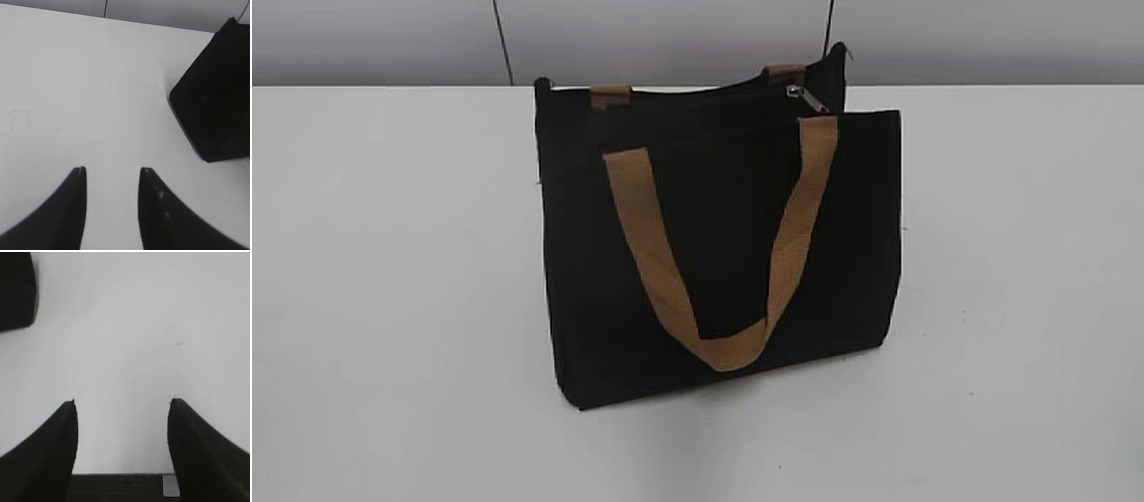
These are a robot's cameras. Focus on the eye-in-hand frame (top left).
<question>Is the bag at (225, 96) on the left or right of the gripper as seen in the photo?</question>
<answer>Should be right.</answer>
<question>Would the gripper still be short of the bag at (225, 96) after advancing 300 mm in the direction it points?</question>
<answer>no</answer>
